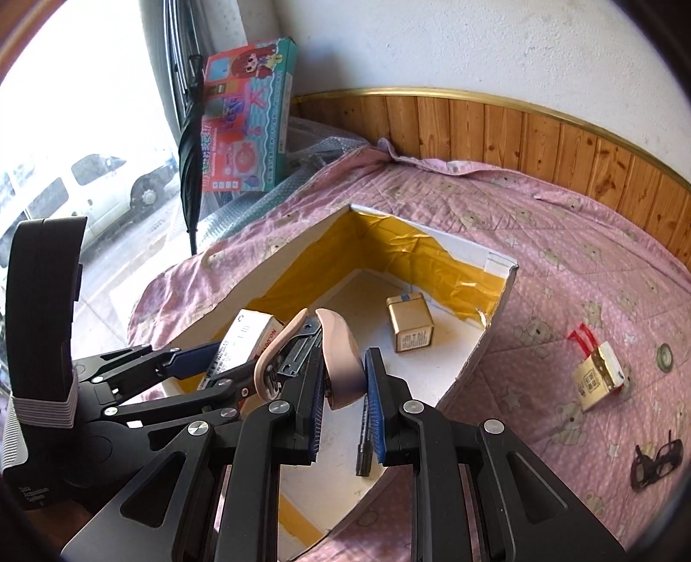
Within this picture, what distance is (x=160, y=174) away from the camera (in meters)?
3.42

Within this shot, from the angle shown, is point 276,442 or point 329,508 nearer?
point 276,442

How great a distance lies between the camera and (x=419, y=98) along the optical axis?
53.2cm

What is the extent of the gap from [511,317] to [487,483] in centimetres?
32.4

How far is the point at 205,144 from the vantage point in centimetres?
65.8

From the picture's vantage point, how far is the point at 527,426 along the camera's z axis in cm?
20.8

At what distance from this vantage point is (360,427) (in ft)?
0.83

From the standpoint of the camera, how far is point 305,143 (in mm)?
664

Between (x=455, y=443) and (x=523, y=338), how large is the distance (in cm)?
29.8

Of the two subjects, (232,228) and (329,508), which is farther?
(232,228)

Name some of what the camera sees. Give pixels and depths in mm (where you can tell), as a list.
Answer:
- gold box (408,322): 282 mm
- folded umbrella (190,142): 557 mm
- black pen (361,449): 230 mm
- stapler (337,359): 112 mm
- red ribbon (580,341)
- toy carton (245,116): 608 mm

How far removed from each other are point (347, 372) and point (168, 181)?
4.90m

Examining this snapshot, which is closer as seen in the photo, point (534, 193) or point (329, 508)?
point (329, 508)

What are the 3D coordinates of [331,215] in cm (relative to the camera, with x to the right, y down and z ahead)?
(-1.3, -9.0, 32.6)

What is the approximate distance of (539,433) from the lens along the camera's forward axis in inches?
7.74

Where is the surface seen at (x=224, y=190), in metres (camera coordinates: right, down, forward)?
(-0.356, -0.289, 0.711)

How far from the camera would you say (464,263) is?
0.879ft

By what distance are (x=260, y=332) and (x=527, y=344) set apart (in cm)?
31.5
